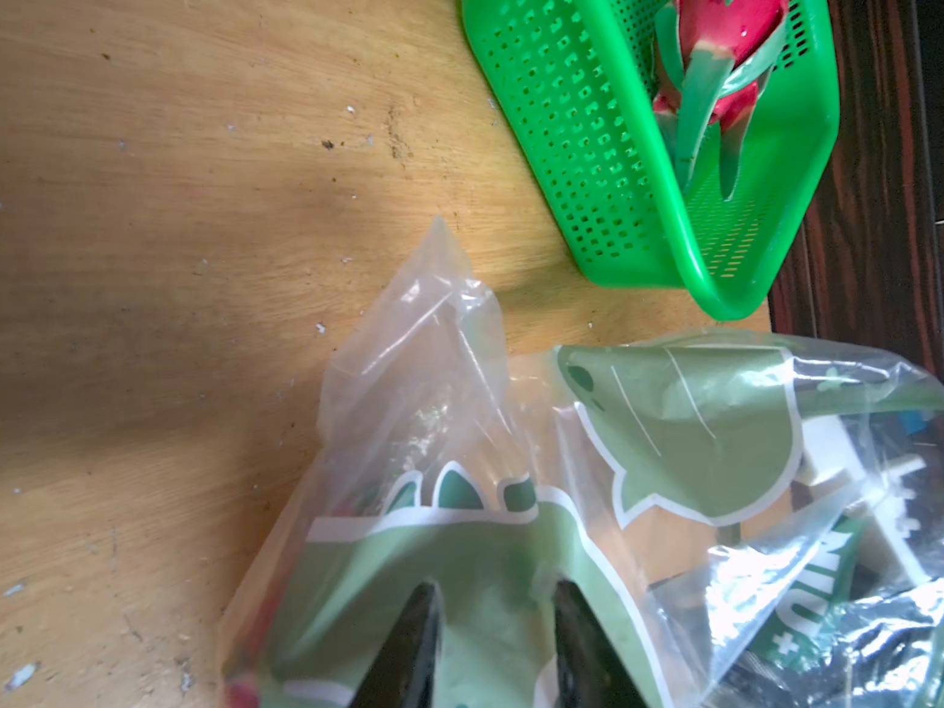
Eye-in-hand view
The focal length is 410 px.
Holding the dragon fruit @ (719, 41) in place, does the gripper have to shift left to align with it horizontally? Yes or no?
No
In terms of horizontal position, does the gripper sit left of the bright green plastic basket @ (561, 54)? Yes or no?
Yes
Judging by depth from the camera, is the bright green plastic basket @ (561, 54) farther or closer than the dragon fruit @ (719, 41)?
Closer
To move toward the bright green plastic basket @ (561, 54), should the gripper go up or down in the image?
Up
